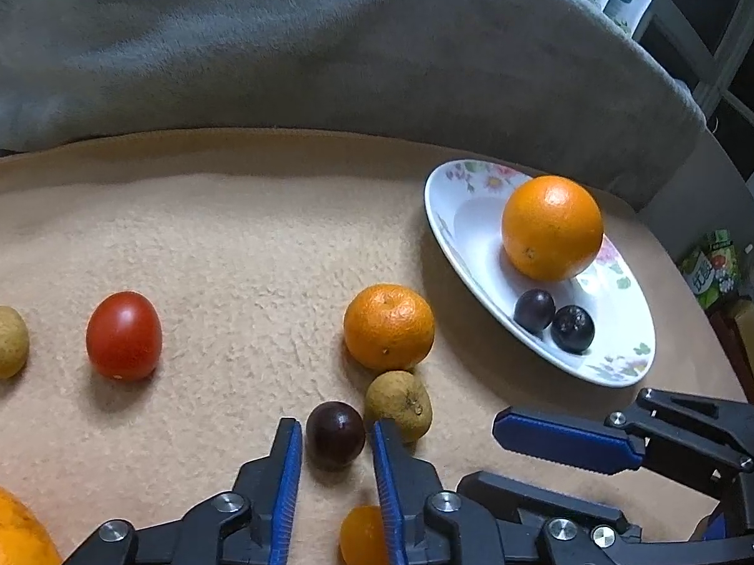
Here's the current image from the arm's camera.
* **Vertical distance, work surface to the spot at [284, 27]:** 87 mm
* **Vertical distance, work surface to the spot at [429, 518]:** 59 mm
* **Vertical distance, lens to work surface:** 137 mm
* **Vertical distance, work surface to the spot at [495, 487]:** 43 mm
